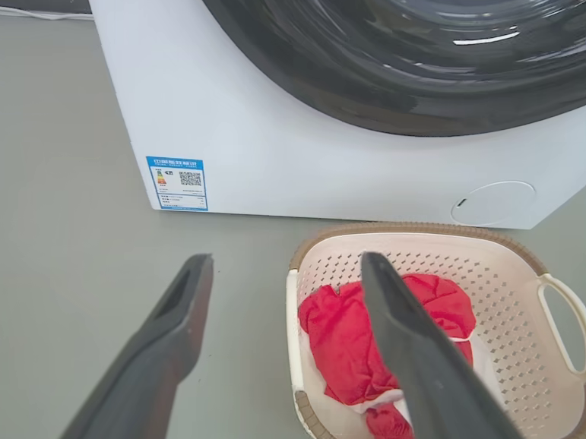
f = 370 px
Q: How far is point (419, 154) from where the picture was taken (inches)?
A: 17.9 inches
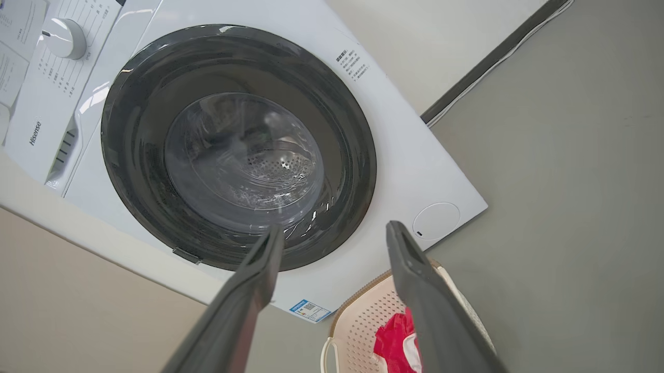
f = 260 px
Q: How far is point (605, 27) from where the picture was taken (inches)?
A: 23.3 inches
